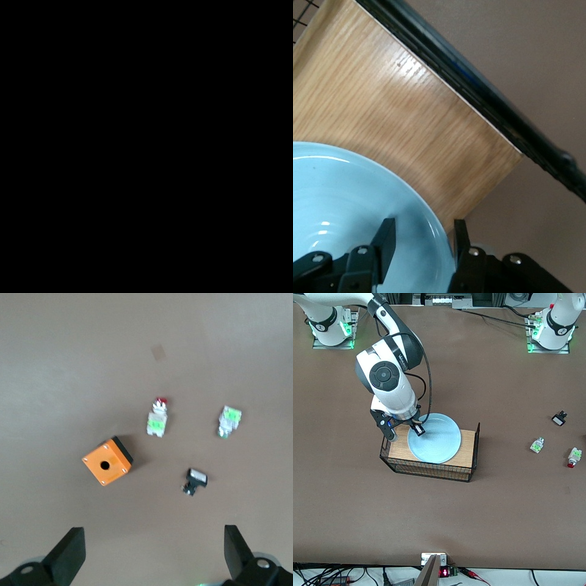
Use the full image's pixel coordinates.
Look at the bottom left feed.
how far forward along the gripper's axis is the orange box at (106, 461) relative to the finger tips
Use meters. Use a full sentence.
Counting only the direction the gripper points, the orange box at (106, 461) is ahead of the jaw tips by 0.360 m.
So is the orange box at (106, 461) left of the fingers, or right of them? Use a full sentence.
With respect to the fingers, the orange box at (106, 461) is located on the left.
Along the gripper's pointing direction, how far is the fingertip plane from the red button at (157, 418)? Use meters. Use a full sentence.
Only counting the approach direction, the red button at (157, 418) is forward of the fingertip plane by 0.354 m.
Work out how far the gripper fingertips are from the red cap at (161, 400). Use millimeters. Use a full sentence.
Measured from the fingertips, the red cap at (161, 400) is 375 mm away.
